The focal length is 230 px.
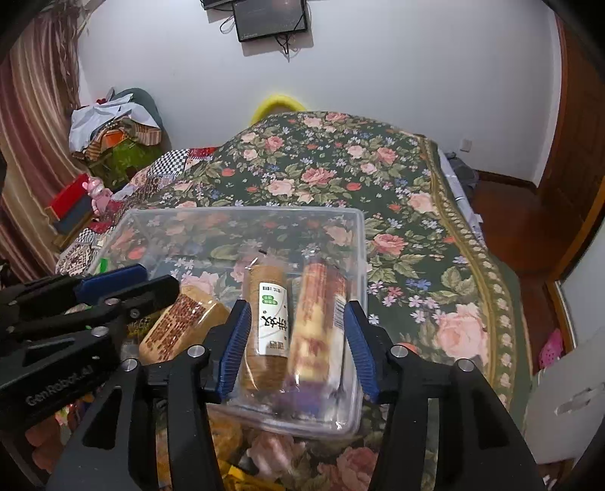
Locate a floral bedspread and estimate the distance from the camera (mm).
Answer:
(340, 170), 452 mm

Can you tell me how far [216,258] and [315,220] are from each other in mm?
131

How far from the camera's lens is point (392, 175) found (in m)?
0.423

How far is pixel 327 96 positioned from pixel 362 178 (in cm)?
108.5

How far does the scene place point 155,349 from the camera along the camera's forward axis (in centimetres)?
13.4

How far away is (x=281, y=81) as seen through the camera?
1132 mm

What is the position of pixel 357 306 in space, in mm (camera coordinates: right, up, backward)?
(29, -26, -106)

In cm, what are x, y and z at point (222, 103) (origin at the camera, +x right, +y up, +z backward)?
(-47.4, 95.9, -125.1)

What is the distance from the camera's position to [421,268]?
0.231 m

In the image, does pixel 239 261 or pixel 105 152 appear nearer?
pixel 239 261

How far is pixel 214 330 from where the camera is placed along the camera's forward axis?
0.294 feet

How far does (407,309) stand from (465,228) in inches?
7.72

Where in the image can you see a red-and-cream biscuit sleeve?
(320, 321)

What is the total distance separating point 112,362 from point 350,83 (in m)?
1.502

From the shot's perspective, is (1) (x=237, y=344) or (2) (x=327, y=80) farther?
(2) (x=327, y=80)

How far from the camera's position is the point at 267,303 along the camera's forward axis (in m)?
0.174

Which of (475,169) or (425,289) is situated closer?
(425,289)

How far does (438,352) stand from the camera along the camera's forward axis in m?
0.148

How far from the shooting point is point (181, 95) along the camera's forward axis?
119.8 centimetres

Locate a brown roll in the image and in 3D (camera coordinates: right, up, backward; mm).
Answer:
(267, 321), at (-21, -52, -164)
